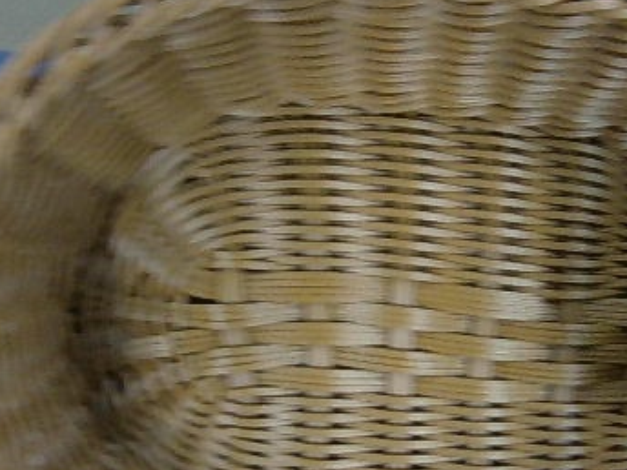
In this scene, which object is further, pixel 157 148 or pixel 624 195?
pixel 624 195

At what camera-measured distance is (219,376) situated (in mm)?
309

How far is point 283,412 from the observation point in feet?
1.026

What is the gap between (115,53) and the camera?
0.245 metres

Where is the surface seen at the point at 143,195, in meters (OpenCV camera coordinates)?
(-0.059, -0.014, 0.301)

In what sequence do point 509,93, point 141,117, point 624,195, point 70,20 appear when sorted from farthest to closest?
1. point 624,195
2. point 509,93
3. point 141,117
4. point 70,20

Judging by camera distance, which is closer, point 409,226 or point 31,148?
point 31,148

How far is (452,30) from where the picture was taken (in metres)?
0.273

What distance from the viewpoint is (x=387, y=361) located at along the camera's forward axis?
0.314 m

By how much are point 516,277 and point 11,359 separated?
17.9 cm

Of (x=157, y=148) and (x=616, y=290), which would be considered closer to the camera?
(x=157, y=148)

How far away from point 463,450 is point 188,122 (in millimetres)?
159

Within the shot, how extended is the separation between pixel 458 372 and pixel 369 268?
0.053 metres

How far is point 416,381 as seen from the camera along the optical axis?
1.037 feet

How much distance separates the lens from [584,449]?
0.326 meters

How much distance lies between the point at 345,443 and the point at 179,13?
6.51 inches

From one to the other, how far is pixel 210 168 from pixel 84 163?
0.046 m

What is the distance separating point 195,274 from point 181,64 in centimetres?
7.7

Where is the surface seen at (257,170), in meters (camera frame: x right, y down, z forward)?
(-0.020, -0.023, 0.305)

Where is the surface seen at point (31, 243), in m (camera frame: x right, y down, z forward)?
(-0.088, 0.003, 0.273)

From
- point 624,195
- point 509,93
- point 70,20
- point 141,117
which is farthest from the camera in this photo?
point 624,195

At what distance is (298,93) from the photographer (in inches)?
11.77

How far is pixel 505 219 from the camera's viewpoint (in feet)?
1.041
